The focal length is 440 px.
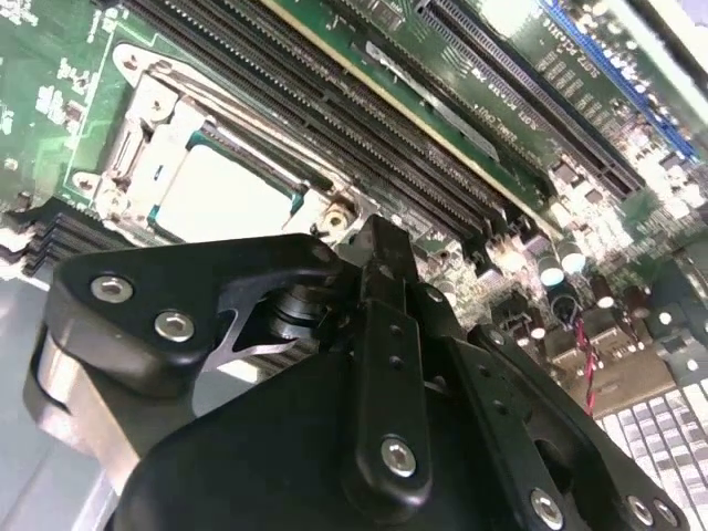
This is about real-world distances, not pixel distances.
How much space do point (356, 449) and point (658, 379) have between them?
15.7cm

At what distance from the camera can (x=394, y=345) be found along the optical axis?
0.087 m

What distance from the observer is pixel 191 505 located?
0.052 meters

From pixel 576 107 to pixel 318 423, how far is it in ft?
0.394

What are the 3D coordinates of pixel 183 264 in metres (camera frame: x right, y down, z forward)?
(-0.033, 0.000, 0.084)

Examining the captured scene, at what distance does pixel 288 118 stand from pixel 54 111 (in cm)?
8.2

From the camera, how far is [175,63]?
0.133 meters

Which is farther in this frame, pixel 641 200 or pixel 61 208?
pixel 61 208

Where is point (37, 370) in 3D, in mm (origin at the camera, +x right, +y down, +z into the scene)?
(-56, 19, 76)

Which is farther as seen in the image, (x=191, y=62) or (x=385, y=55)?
(x=191, y=62)

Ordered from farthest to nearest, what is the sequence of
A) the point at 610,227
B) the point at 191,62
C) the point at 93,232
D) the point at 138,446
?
the point at 93,232 → the point at 610,227 → the point at 191,62 → the point at 138,446

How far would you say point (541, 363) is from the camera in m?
0.193

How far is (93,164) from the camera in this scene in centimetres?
16.2

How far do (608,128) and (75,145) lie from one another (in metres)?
0.182

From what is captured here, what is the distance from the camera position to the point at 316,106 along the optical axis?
0.450 ft

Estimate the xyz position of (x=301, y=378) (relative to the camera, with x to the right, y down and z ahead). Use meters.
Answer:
(-0.009, 0.020, 0.077)

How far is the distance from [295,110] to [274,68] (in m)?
0.014

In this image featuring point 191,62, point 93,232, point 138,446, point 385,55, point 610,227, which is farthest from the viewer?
point 93,232

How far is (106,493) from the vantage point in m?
0.172

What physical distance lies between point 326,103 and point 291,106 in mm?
11

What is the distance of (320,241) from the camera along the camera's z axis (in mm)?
121

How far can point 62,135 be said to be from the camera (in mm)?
155

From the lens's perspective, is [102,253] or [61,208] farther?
[61,208]
